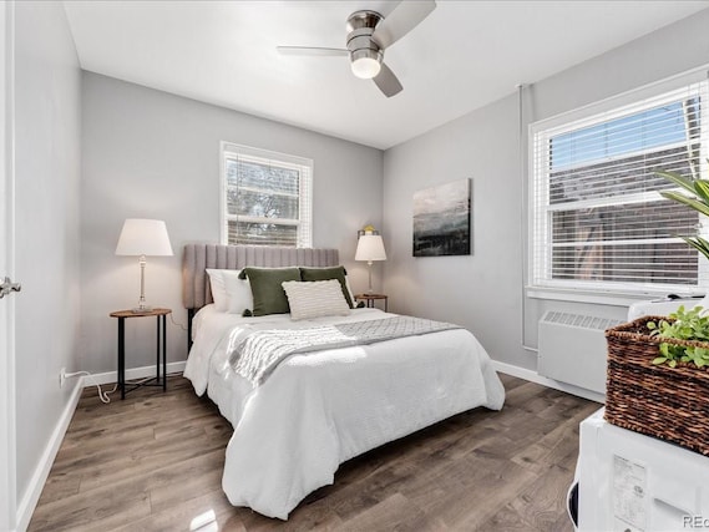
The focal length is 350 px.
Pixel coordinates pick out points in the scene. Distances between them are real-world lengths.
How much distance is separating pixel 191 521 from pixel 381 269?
12.2ft

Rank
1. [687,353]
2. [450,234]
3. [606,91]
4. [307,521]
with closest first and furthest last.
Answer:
[687,353] → [307,521] → [606,91] → [450,234]

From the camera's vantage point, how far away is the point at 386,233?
15.8 ft

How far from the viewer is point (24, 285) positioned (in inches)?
59.2

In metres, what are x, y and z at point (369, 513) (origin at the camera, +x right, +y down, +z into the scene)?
(0.07, 1.09, 1.52)

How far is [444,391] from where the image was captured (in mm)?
2184

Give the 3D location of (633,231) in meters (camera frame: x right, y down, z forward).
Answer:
(2.11, -0.26, 2.55)

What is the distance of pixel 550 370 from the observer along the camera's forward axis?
2905mm

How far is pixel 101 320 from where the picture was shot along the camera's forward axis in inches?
120

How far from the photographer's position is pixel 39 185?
1734mm

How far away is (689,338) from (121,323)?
10.5 ft

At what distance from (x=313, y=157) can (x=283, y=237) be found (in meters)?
1.05

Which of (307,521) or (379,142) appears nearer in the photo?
(307,521)

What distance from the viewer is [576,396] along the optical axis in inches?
110

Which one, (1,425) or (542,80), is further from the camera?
(542,80)

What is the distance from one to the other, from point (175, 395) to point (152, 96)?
107 inches

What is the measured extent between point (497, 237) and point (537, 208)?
1.48 feet

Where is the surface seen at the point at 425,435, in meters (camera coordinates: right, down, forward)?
(0.46, 1.09, 2.21)

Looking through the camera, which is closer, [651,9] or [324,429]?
[324,429]

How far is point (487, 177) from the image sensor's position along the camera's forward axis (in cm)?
349

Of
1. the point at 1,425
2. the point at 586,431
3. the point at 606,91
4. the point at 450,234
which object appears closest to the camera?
the point at 586,431

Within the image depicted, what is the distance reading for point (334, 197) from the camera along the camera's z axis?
440 centimetres

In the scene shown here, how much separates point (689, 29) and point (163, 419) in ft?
14.5
